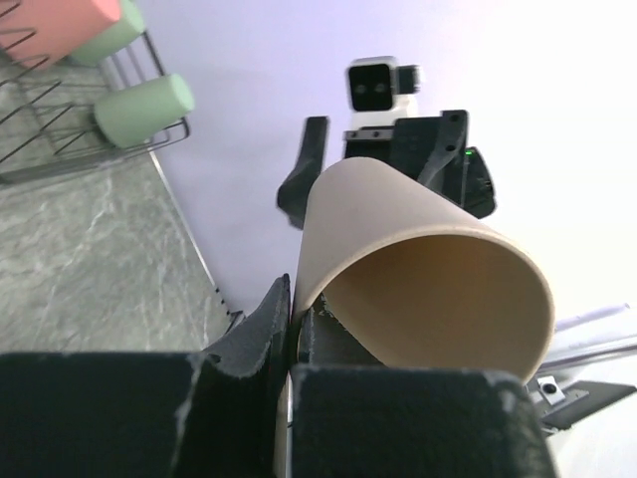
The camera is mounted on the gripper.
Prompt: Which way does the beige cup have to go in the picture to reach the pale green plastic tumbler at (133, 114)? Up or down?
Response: up

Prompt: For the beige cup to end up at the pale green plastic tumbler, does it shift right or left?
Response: left

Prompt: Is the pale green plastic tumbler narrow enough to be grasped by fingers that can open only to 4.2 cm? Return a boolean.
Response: False

